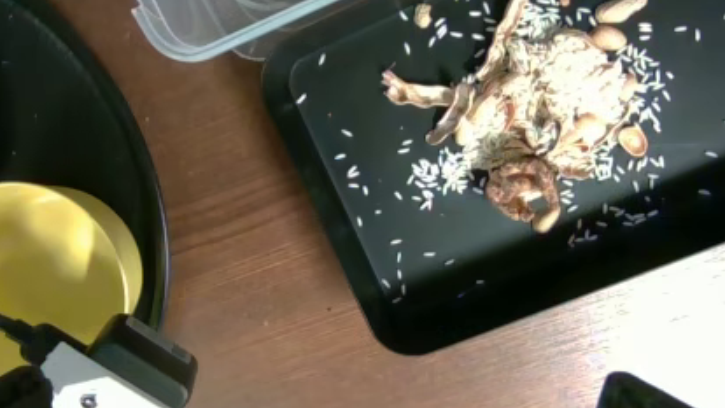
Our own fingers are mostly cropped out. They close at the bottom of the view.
whats the distance gripper tips -> the small yellow bowl at (32, 246)
Report lengths in centimetres. Answer in a sentence.
=> The gap is 31 cm.
If we only count the gripper's forward direction, how far is the round black tray at (55, 121) from the fingertips? Report lengths in centimetres. Tell me briefly.
=> 26 cm.
Measure the sideways offset of the round black tray at (55, 121) from the jaws. Report lengths in centimetres. Tell me briefly.
=> Probably 16 cm left.
